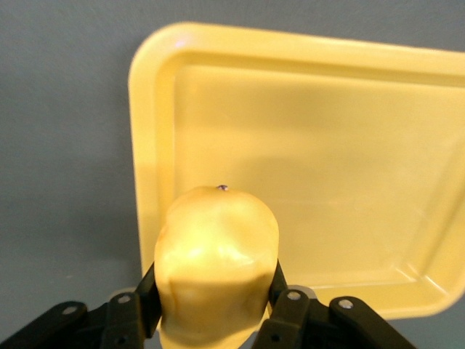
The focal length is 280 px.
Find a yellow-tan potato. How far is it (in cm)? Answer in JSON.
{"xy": [218, 262], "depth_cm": 12.2}
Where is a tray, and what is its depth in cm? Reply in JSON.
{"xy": [290, 46], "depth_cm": 16.9}
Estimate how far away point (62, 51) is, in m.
0.177
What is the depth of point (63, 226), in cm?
23.0
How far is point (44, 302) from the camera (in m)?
0.260
